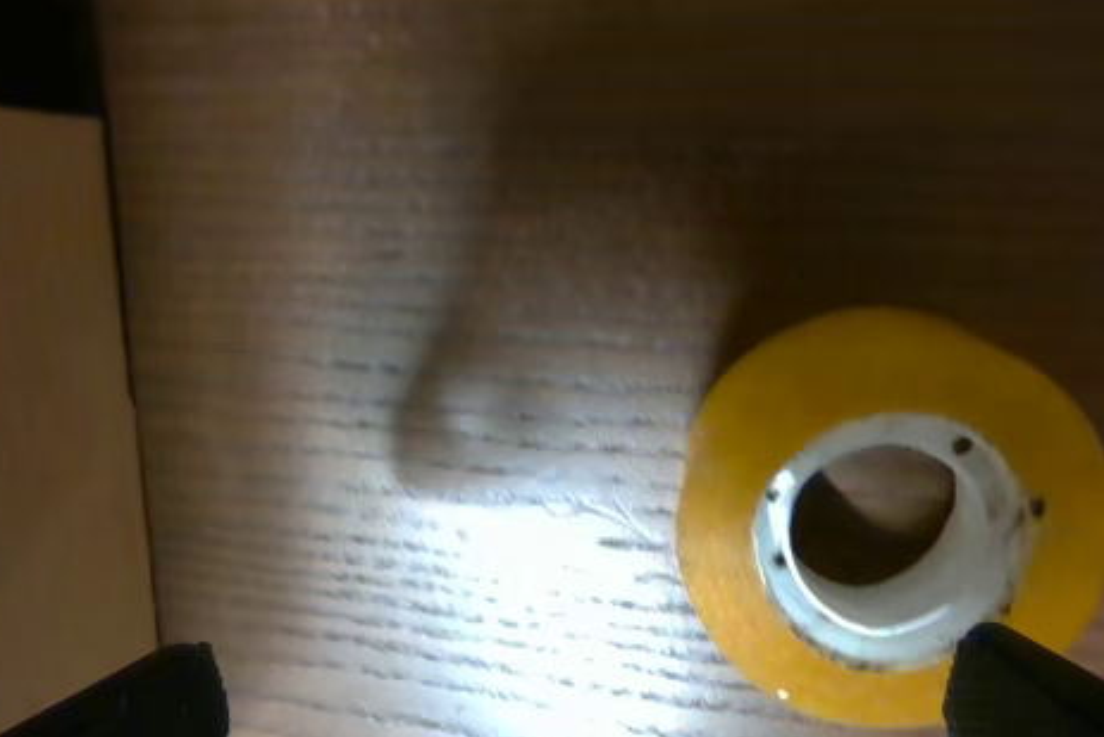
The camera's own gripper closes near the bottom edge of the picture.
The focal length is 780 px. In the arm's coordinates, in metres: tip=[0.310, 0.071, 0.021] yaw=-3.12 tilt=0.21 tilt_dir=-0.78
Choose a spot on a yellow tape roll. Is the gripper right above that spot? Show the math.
Yellow tape roll: at (873, 378)
Spot straight below the gripper: (598, 573)
Error right in the picture ≈ 0.035 m
Error up in the picture ≈ 0.038 m
Picture right, in the arm's axes = (cos(yaw), sin(yaw)) = (cos(-3.12), sin(-3.12)) = (-1.000, -0.022)
Picture up, in the arm's axes = (-sin(yaw), cos(yaw)) = (0.022, -1.000)
Move = error right · picture right + error up · picture up = 0.035 · (-1.000, -0.022) + 0.038 · (0.022, -1.000) = (-0.034, -0.039) m
Goal = tip + move = (0.310, 0.071) + (-0.034, -0.039) = (0.276, 0.032) m
Distance to move = √((-0.034)² + (-0.039)²) = 0.052 m
Lined up (within 0.02 m)? 0.052 ≥ 0.02, so no
